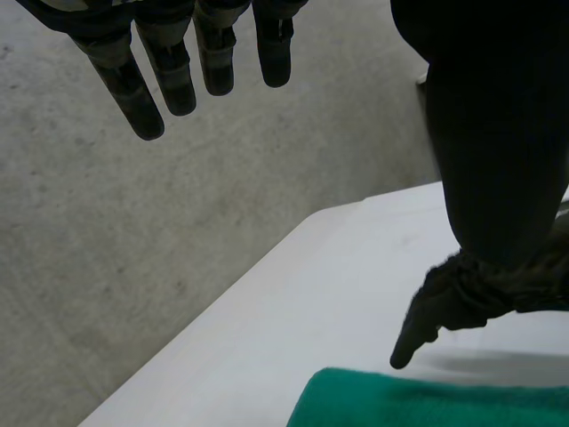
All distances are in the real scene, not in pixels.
The distance separating pixel (359, 414) and pixel (343, 372) is roughly 2.0 in.
Looking through the camera, pixel (328, 407) is about 11.5 in away.
The distance from the camera to pixel (444, 412) is 9.8 in.
The distance between the lens and pixel (343, 372) is 12.9 in.
As the crow flies, pixel (376, 378) to pixel (444, 412) is 2.6 in.
